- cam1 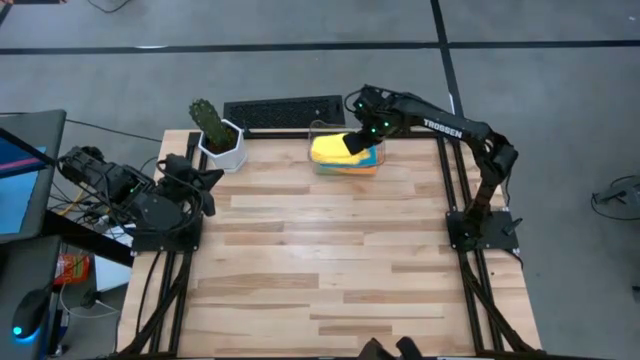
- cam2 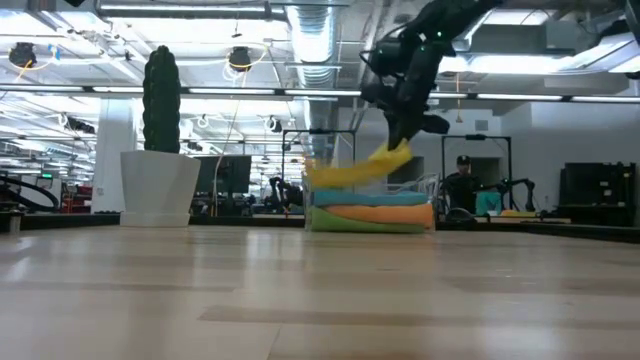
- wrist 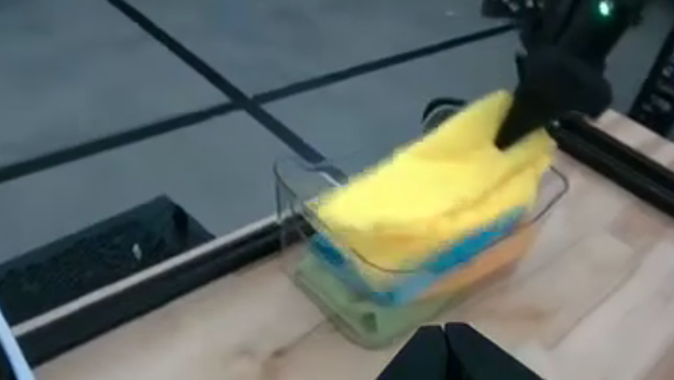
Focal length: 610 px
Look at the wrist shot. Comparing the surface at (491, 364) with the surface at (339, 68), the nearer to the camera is the surface at (491, 364).
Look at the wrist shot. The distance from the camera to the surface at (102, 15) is 2.98 metres.
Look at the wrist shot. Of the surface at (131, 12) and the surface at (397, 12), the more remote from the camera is the surface at (397, 12).
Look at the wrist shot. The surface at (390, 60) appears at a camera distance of 3.06 metres.
